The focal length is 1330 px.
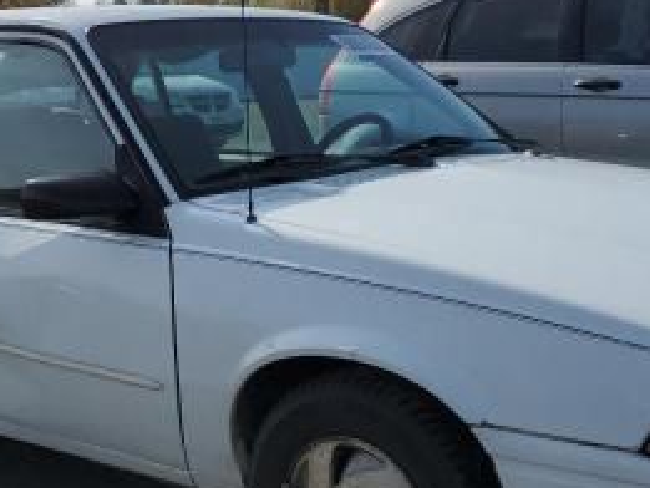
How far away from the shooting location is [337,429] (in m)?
3.10

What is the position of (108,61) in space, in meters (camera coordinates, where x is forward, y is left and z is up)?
(3.94, 0.63, 0.53)

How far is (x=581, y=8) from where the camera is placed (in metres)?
7.13

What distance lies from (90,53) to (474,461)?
1783 millimetres

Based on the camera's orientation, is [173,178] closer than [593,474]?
No

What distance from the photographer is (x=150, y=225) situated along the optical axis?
3575 millimetres

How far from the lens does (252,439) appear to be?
11.3 feet

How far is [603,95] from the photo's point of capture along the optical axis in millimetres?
6937

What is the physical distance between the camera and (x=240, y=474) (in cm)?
347

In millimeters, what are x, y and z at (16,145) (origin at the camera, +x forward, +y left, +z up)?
(4161, 953, 301)

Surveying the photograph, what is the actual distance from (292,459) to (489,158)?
1412 mm

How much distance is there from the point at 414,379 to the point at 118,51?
1.59 m

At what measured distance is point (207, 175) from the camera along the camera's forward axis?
12.2 ft

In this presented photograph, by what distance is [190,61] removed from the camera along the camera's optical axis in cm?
411

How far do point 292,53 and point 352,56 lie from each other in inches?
11.1

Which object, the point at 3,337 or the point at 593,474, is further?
the point at 3,337

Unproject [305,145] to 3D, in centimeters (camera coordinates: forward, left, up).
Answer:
(401, 6, 29)

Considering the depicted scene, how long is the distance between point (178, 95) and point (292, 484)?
1.29 m

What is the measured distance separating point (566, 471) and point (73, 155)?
1.88 metres

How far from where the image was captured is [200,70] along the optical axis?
4090mm
